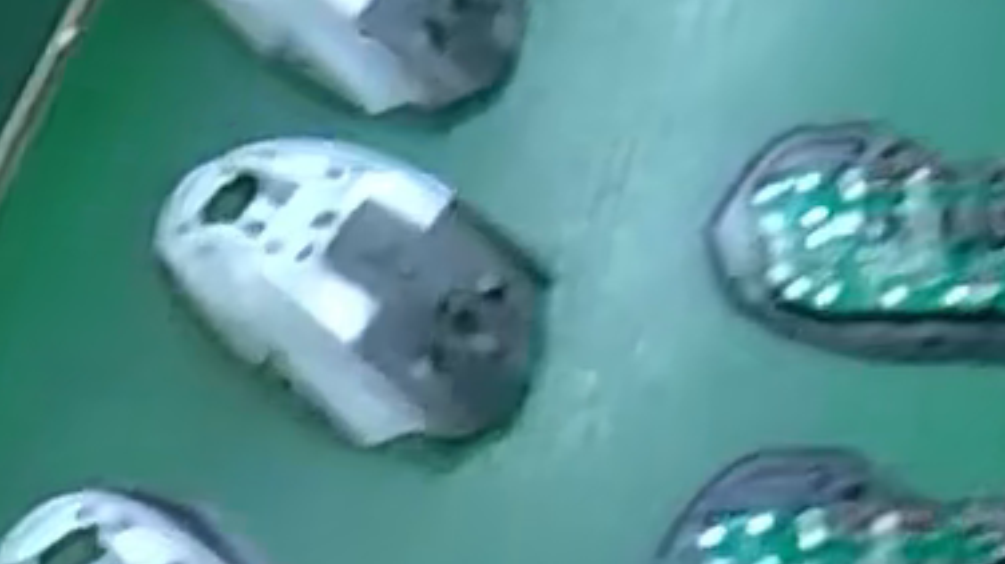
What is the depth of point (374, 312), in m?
0.488
